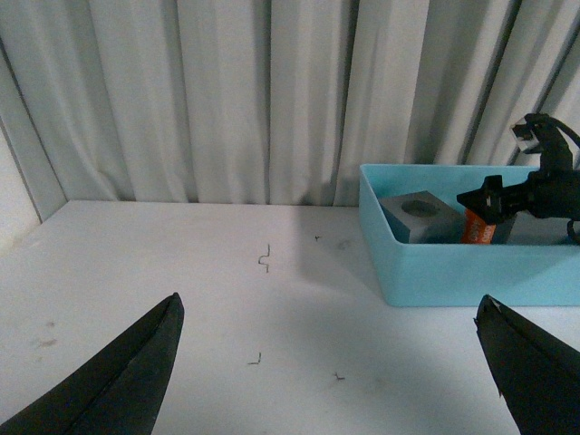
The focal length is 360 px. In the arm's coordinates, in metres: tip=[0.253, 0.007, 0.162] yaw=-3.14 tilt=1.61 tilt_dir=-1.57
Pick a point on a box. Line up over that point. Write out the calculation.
Box: at (420, 275)
Where the gripper would land: below the picture
Offset right in the picture ≈ 0.153 m
Offset up in the picture ≈ 0.273 m
Picture right, in the arm's axes = (cos(yaw), sin(yaw)) = (cos(-3.14), sin(-3.14)) = (-1.000, -0.002)
Picture up, in the arm's axes = (-sin(yaw), cos(yaw)) = (0.002, -1.000)
Move = offset right · picture right + offset up · picture up = 0.153 · (-1.000, -0.002) + 0.273 · (0.002, -1.000) = (-0.152, -0.273) m
New position = tip + move = (0.253, 0.007) + (-0.152, -0.273) = (0.101, -0.266) m
Distance to move = √((-0.152)² + (-0.273)²) = 0.312 m
Already lined up (within 0.02 m)? 0.312 ≥ 0.02, so no
